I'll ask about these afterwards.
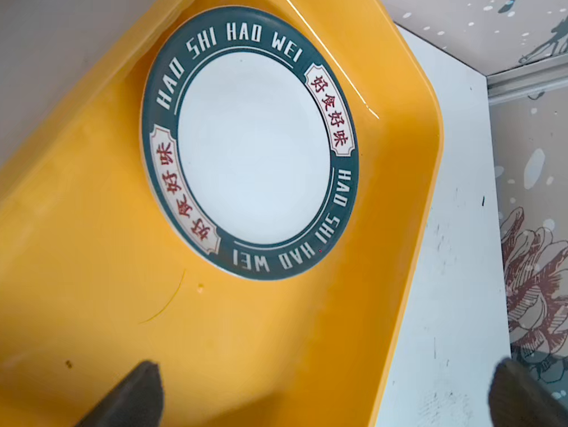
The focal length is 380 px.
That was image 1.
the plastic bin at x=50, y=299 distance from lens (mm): 217
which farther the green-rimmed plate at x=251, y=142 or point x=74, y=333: green-rimmed plate at x=251, y=142
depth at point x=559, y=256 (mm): 572
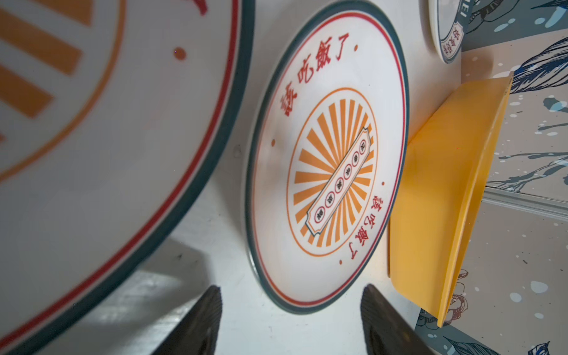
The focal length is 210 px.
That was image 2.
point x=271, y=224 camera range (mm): 110
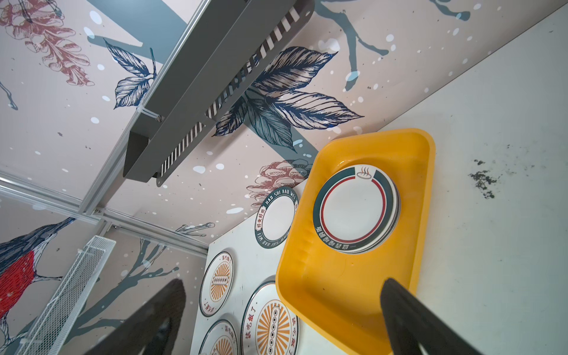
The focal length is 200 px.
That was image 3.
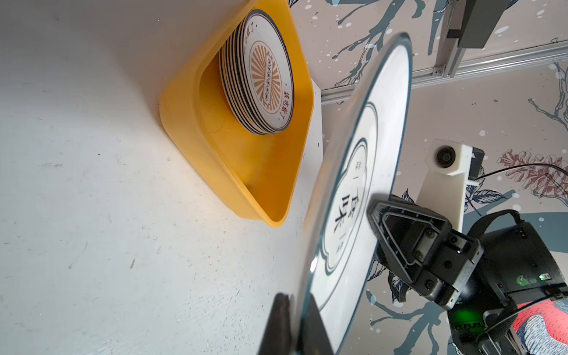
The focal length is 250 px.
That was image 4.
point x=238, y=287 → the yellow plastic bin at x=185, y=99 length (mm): 281
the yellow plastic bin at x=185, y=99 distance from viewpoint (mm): 238
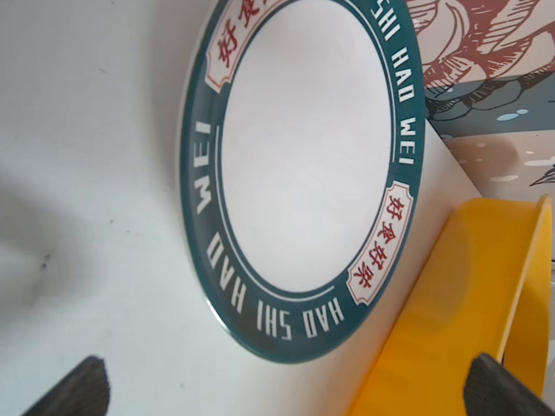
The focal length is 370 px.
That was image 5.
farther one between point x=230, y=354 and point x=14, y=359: point x=230, y=354
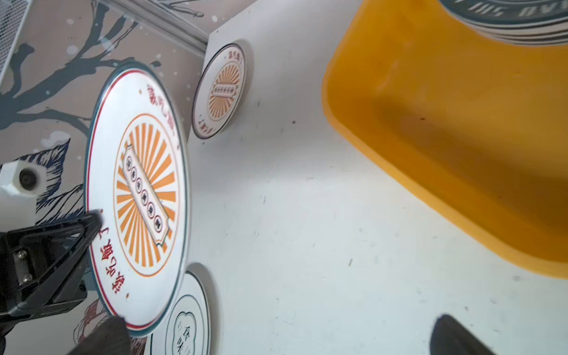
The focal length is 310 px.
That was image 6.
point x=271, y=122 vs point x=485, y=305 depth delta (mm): 228
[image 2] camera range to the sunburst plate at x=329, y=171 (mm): 143
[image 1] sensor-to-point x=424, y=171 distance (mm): 339
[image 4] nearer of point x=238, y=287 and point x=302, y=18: point x=238, y=287
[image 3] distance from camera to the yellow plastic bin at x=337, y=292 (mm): 385
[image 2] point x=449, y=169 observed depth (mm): 189
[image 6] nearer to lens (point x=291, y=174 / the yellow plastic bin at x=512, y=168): yellow plastic bin at x=512, y=168
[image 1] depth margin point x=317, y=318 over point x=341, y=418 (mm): 49
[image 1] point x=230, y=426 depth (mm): 281
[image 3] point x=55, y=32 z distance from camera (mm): 350
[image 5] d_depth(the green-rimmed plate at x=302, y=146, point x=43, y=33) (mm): 81
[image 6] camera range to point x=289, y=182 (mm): 412
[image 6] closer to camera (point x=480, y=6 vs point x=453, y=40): point x=480, y=6
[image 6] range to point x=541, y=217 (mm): 221
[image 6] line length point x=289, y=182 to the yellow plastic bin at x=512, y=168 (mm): 240
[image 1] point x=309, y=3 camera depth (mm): 306
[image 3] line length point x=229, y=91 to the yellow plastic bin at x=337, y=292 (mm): 385
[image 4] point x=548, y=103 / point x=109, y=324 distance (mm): 1027
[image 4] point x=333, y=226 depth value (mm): 138
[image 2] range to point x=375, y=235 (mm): 200
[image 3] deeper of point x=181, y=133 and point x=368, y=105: point x=368, y=105
